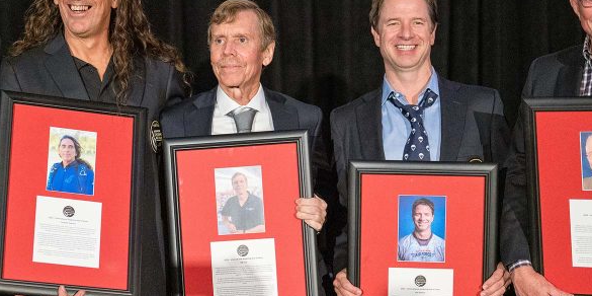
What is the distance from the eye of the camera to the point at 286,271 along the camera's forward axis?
3.01m

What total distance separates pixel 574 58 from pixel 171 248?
1.51 m

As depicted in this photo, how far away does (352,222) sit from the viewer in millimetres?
2973

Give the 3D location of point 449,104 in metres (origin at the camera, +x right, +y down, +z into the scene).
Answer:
(0.52, -0.15, 3.18)

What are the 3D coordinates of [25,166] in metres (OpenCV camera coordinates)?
(-0.84, 0.06, 2.87)

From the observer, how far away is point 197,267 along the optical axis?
299cm

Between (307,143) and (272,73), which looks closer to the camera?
(307,143)

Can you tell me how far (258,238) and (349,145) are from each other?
474 millimetres

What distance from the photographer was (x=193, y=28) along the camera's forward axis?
4.36m

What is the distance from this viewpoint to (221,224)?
2993 millimetres

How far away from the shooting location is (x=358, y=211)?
2.97m

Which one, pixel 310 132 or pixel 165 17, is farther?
pixel 165 17

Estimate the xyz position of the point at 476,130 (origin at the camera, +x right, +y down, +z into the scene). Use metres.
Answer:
(0.61, -0.06, 3.16)

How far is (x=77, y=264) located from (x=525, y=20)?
253cm

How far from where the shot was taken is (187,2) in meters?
4.38

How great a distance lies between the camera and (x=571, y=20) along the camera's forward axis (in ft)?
14.5

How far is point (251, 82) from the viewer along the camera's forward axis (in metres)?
3.30

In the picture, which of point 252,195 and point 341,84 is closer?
point 252,195

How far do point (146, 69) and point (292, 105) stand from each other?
534 millimetres

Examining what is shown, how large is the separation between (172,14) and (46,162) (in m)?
1.59

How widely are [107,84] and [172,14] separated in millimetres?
1219
